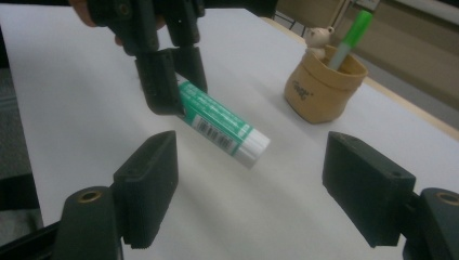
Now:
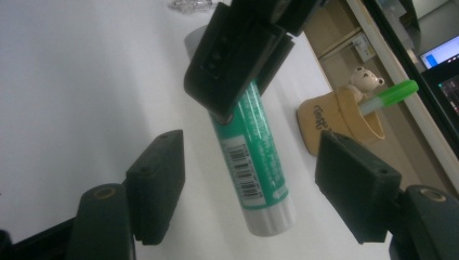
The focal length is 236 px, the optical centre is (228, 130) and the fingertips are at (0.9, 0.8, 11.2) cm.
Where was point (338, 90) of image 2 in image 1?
[302, 58]
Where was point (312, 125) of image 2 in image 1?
[297, 98]
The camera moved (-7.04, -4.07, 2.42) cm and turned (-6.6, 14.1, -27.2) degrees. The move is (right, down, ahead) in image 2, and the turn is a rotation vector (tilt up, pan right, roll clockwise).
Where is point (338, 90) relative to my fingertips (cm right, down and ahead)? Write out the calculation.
Same point in image 1: (302, 58)
Lens distortion: small
Without the rotation = (302, 58) rotated by (6.6, -14.1, 27.2) degrees = (275, 61)
Shift in x = 275 - 338 = -63 px
Pixels from centre = 275 - 228 = 47 px
Depth = (focal length * move right - pixels from centre * move ahead) / shift = (236 * (-7.04) - 47 * 2.42) / (-63) = (-1661.44 - 113.74) / (-63) = -1775.18 / (-63) = 28.2 cm
Right of the camera = (x - centre x) * depth / focal length = (338 - 228) * 28.2 / 236 = 13.1 cm
Down from the camera = (y - centre y) * depth / focal length = (90 - 130) * 28.2 / 236 = -4.8 cm
From the fingertips = (right, down, depth) - fingertips = (13.1, -4.8, 28.2) - (0.9, 0.8, 11.2) = (12.2, -5.6, 17.0) cm
Between the fingers? no
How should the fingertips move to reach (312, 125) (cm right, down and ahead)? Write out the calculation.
Same point in image 1: (297, 98)
Lens distortion: small
Without the rotation = (297, 98) rotated by (6.6, -14.1, 27.2) degrees = (253, 94)
Shift in x = 253 - 312 = -59 px
Pixels from centre = 253 - 228 = 25 px
Depth = (focal length * move right - pixels from centre * move ahead) / shift = (236 * (-7.04) - 25 * 2.42) / (-59) = (-1661.44 - 60.5) / (-59) = -1721.94 / (-59) = 29.2 cm
Right of the camera = (x - centre x) * depth / focal length = (312 - 228) * 29.2 / 236 = 10.4 cm
Down from the camera = (y - centre y) * depth / focal length = (125 - 130) * 29.2 / 236 = -0.6 cm
From the fingertips = (right, down, depth) - fingertips = (10.4, -0.6, 29.2) - (0.9, 0.8, 11.2) = (9.5, -1.4, 18.0) cm
Between the fingers? no
